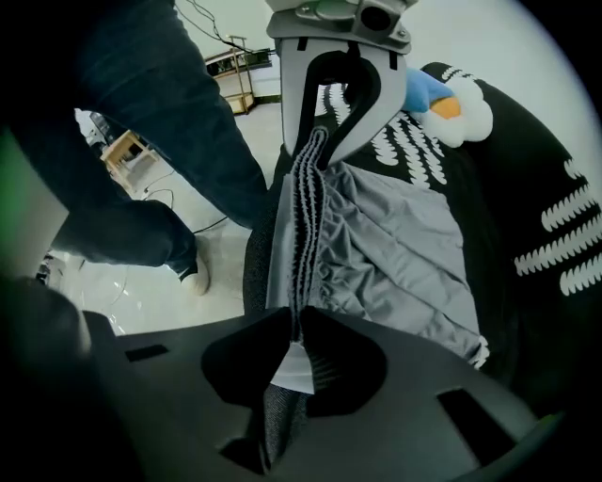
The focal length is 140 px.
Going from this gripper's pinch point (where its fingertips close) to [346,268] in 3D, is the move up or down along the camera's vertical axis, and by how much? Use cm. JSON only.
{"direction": "up", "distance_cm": 2.3}

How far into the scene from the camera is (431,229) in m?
0.146

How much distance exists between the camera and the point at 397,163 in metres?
0.212

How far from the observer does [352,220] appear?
6.27 inches

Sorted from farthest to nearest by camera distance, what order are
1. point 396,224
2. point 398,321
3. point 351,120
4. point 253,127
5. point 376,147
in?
point 253,127
point 376,147
point 396,224
point 398,321
point 351,120

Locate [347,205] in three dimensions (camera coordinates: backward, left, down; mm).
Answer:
(-164, -58, -40)

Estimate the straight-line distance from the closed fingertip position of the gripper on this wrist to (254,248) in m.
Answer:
0.081

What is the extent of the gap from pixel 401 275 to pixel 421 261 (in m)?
0.036

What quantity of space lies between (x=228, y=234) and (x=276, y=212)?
616mm

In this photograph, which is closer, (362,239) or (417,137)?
(362,239)

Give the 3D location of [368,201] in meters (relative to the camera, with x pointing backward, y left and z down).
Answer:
(-0.166, -0.087, -0.047)

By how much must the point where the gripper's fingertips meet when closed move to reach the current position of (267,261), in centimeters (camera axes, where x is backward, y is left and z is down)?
(-4.1, 2.7, -2.9)

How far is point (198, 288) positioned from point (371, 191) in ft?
2.491

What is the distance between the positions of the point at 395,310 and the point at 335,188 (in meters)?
0.155

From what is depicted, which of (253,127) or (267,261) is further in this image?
(253,127)

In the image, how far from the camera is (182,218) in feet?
2.204

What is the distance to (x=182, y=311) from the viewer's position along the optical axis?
0.550 metres

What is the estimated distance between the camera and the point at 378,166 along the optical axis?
0.688 feet

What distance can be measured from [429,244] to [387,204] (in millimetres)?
74

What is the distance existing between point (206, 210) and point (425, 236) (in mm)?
878

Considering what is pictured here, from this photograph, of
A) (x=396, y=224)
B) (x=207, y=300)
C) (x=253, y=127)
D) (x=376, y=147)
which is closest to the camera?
(x=396, y=224)

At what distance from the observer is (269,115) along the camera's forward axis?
1.120 m

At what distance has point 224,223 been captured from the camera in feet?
2.295

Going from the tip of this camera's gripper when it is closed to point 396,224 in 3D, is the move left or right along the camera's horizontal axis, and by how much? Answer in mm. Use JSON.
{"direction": "right", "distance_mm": 126}

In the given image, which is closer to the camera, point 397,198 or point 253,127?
point 397,198

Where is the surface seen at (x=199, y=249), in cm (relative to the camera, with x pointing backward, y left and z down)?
(-65.8, 52.8, 5.8)

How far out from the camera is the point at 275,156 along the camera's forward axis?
88.9cm
